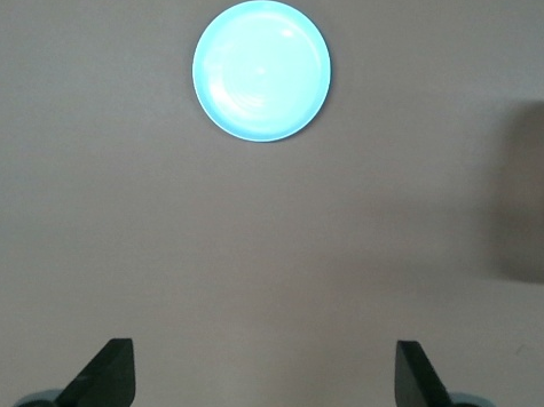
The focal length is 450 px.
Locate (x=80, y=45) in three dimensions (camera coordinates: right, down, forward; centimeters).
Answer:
(-26.7, -22.2, 62.6)

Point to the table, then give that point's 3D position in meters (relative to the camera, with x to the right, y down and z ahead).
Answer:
(262, 358), at (-0.013, 0.234, 0.672)

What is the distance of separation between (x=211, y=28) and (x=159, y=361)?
1.621 ft

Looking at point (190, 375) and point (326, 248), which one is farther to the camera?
point (190, 375)

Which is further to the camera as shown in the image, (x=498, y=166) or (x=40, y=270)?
(x=40, y=270)

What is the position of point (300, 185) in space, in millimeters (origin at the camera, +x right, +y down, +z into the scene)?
(41, -25, 630)

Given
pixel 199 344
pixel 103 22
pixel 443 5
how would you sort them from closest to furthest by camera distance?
pixel 443 5
pixel 103 22
pixel 199 344

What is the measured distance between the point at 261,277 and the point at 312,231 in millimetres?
101

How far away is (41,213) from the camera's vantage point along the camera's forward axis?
666 millimetres

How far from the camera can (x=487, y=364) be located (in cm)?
64.7

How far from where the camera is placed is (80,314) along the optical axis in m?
0.684

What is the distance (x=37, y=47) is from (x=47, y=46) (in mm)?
15

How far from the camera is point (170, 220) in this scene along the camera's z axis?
65.2cm

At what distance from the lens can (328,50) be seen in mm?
600

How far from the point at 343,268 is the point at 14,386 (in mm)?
545

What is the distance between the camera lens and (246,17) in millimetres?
595

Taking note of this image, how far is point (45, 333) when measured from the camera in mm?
693

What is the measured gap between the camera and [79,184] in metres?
0.655
